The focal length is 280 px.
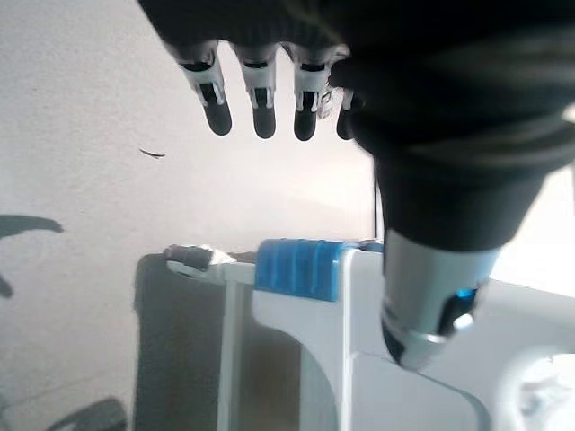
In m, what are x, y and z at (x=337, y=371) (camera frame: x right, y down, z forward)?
(0.047, 0.147, 0.298)

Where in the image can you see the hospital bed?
(358,341)

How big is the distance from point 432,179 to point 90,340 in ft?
2.17

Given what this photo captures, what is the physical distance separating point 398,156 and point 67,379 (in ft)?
2.22

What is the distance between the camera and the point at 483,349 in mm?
249

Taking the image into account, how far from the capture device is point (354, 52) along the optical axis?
0.06 metres

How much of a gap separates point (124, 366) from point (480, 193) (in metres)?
0.71

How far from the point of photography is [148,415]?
0.62 m

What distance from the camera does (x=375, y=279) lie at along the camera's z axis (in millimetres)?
298

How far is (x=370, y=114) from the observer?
67 millimetres

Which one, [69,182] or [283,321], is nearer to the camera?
[283,321]

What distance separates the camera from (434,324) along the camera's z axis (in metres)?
0.09

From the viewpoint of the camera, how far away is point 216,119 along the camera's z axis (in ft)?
0.54

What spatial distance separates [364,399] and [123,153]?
0.60 m

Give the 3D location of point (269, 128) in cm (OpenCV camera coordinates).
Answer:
(-1.6, -7.2, 19.7)

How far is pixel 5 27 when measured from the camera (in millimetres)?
428

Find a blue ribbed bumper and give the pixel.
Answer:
(300, 268)

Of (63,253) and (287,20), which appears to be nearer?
(287,20)

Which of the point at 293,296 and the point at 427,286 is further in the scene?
the point at 293,296
